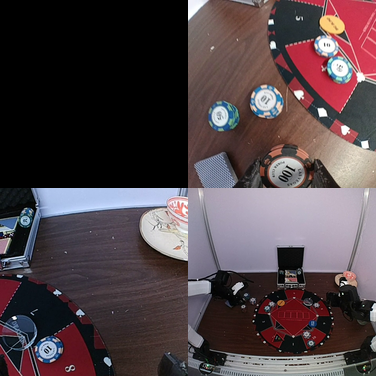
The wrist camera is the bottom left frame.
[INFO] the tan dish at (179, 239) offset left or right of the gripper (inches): 8.6 to the right
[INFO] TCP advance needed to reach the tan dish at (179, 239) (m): 0.302
